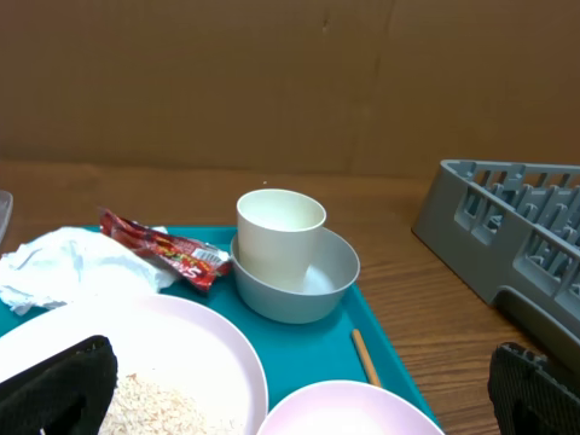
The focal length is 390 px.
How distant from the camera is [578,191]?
60.4 centimetres

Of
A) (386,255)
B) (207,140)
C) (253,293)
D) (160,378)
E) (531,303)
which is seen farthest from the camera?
(207,140)

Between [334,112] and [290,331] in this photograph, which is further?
[334,112]

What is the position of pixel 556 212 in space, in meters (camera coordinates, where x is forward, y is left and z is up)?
(0.595, -0.418, 0.009)

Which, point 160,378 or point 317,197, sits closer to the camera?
point 160,378

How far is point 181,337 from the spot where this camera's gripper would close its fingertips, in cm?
22.2

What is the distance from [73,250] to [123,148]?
268 millimetres

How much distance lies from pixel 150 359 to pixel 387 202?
432 millimetres

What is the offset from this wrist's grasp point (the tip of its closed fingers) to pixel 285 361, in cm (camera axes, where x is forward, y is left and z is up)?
(21.3, 0.6, -7.9)

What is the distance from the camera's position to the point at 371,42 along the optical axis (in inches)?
22.83

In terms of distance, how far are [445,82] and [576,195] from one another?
27.8cm

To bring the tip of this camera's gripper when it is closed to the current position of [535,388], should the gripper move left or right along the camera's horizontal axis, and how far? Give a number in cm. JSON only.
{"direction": "right", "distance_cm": 4.6}

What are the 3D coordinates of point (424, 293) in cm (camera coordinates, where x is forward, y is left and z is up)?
(42.2, -14.7, -8.2)

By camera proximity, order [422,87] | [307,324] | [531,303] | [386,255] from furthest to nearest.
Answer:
1. [422,87]
2. [386,255]
3. [531,303]
4. [307,324]

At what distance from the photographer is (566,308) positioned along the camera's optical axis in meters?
0.344

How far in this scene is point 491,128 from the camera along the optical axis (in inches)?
28.34

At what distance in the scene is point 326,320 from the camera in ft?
1.161

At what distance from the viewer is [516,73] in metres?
0.672

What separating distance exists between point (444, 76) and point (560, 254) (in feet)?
1.282

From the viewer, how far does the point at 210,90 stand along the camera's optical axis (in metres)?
0.557

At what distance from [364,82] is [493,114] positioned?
0.904 ft

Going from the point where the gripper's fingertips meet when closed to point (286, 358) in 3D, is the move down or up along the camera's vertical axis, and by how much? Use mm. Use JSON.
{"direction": "down", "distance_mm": 78}

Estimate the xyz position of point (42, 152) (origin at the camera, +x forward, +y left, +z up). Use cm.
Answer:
(54.8, 33.9, 8.9)

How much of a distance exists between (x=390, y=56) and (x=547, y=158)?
1.487 feet

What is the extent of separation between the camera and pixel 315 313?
32.8cm

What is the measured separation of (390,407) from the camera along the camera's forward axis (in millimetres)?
240

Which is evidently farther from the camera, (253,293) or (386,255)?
(386,255)
